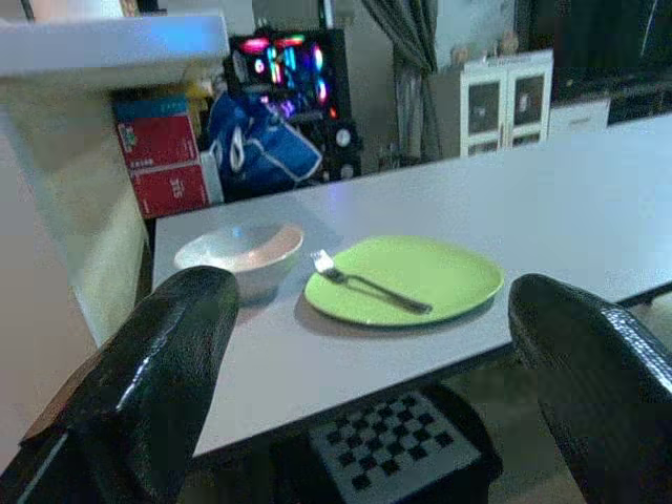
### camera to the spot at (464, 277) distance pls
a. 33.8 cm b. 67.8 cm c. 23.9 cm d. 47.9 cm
d

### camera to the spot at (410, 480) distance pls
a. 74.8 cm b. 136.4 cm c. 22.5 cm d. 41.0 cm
a

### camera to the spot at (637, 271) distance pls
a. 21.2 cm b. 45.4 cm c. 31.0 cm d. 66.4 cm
b

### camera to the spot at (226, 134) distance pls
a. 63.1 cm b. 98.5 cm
b

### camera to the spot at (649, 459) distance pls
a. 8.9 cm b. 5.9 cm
b

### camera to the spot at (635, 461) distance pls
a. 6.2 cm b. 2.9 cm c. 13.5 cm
a

